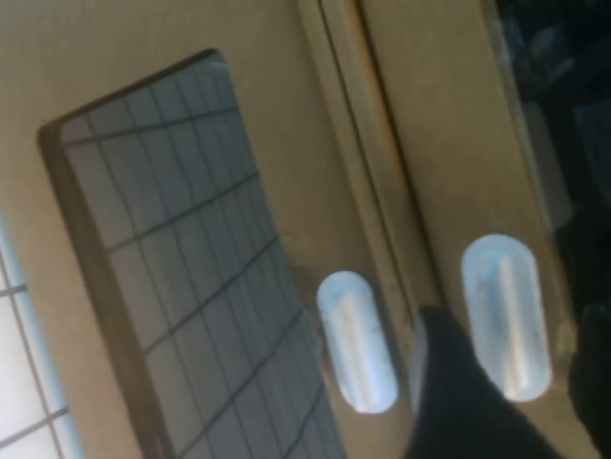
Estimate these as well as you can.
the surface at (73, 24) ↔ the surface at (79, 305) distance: 4 inches
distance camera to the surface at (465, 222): 6 inches
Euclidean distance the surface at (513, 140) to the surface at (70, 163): 5 inches
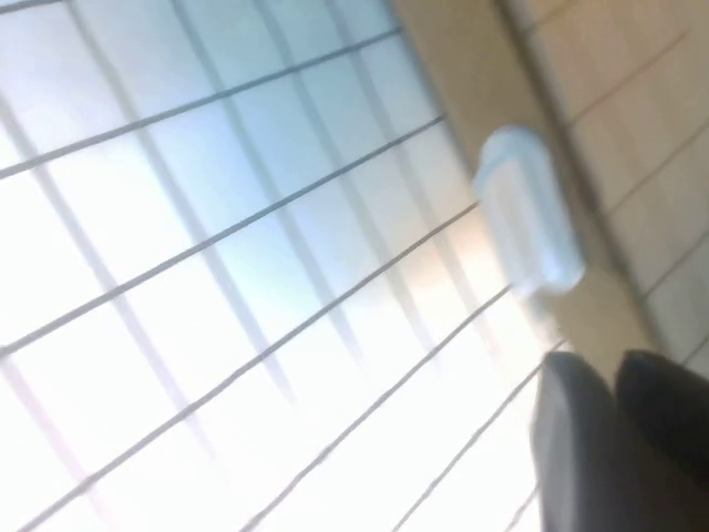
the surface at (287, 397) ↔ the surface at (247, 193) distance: 3 inches
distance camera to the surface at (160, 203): 10 inches
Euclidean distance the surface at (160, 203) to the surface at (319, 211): 3 inches
